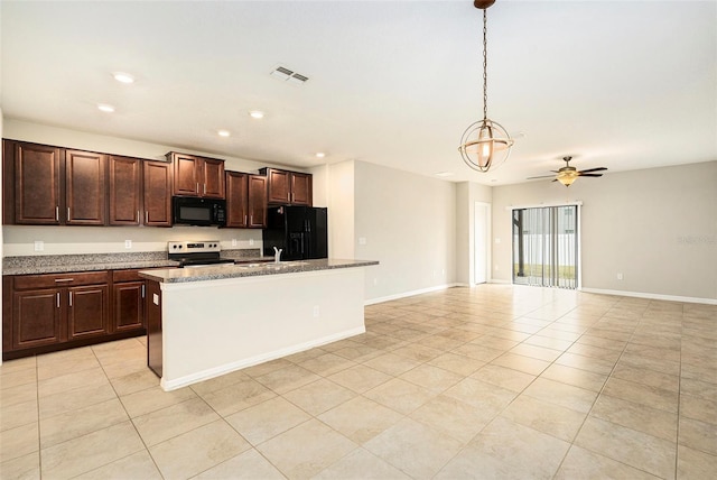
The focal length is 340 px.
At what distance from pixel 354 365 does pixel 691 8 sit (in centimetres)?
354

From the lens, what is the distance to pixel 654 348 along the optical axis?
3730mm

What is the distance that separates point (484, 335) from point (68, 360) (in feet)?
15.2

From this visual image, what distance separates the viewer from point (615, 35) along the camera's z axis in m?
2.31

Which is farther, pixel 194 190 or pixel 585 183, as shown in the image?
pixel 585 183

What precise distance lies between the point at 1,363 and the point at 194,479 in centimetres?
316

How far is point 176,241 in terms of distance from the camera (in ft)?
16.7

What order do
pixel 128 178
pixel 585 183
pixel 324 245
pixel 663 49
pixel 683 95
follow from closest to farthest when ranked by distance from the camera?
pixel 663 49 → pixel 683 95 → pixel 128 178 → pixel 324 245 → pixel 585 183

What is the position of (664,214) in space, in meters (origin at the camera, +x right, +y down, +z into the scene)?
(5.86, -0.48, 6.47)

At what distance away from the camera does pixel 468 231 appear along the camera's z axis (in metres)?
8.20

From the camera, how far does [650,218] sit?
6.62 meters

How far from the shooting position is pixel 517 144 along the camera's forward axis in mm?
4895

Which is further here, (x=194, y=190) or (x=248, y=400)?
(x=194, y=190)

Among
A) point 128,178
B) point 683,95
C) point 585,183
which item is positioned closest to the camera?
point 683,95

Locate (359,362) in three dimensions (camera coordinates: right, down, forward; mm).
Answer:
(6, 1213, 3346)

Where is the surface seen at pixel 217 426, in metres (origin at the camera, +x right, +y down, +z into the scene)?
(-0.93, 1.23, 2.24)

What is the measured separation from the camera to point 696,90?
3.15m

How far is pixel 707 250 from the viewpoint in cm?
609

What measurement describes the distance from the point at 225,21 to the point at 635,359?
4.63 metres

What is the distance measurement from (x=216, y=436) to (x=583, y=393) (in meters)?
2.73

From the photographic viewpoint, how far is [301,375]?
306 centimetres

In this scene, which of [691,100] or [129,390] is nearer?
[129,390]

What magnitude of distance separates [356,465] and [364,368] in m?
1.36
